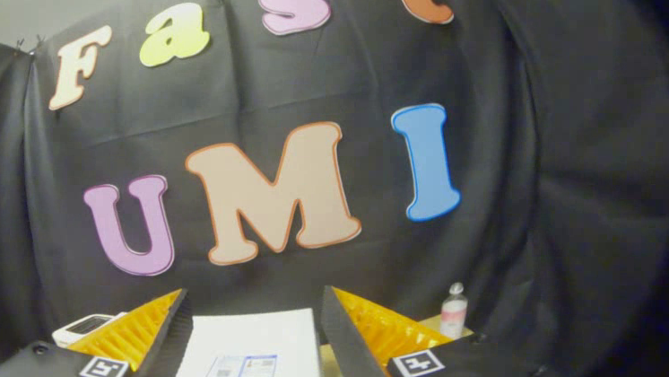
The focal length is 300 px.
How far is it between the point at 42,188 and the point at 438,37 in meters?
1.33

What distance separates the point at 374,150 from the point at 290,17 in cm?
48.5

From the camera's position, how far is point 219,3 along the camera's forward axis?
0.62 metres

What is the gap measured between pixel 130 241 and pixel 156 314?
2.195ft

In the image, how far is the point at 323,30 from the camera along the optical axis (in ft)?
2.21

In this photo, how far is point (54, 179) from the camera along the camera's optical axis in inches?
21.45

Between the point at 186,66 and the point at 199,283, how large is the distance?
661 millimetres

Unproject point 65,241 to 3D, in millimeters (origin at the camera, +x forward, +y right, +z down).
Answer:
(544, -762, 202)

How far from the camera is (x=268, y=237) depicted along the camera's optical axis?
0.67 meters

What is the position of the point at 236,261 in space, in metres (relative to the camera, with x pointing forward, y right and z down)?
(0.665, -0.236, 0.212)

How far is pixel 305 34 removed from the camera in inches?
26.38

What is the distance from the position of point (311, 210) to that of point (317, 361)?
40.7cm

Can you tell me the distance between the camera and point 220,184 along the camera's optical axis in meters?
0.65

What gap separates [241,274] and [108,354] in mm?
658

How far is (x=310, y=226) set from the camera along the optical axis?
0.68m

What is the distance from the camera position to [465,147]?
728mm

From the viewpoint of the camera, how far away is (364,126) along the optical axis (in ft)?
2.27

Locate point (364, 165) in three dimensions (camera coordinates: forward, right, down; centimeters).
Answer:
(69.8, 7.5, -6.2)
